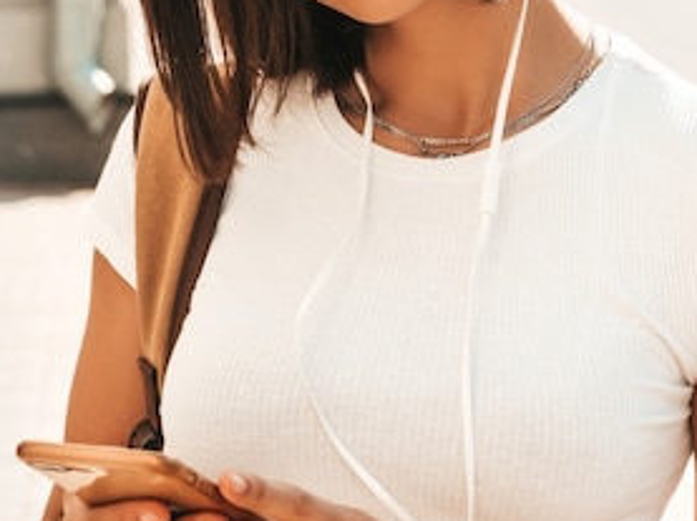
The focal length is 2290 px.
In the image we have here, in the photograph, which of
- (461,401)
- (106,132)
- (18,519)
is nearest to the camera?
(461,401)

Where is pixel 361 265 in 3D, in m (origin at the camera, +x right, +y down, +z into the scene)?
(0.01, 0.00, 2.14)

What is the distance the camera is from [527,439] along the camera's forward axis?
2.01 m

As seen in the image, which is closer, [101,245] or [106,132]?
[101,245]

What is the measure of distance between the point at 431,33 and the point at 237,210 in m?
0.25

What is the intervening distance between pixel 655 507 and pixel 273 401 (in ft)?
1.19

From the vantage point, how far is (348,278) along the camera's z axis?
2.14 metres

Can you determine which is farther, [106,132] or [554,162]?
[106,132]

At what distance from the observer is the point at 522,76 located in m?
2.17

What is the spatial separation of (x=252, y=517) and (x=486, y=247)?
0.45 metres

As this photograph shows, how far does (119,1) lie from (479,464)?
9842mm

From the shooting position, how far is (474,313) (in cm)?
206

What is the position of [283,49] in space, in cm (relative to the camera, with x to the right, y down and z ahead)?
(-7, -21, 229)

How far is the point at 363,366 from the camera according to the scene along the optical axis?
2081mm

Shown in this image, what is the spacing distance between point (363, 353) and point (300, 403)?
74 millimetres

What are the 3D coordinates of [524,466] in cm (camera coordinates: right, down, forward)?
(16, 18, 202)

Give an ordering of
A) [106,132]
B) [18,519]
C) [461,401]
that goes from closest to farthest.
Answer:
[461,401] → [18,519] → [106,132]

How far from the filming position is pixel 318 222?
86.2 inches

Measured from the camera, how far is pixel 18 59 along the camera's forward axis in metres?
11.9

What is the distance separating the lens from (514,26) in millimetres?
2209

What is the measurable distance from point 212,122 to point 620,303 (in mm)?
459

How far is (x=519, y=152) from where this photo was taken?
6.98 feet

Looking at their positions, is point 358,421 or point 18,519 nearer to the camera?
point 358,421
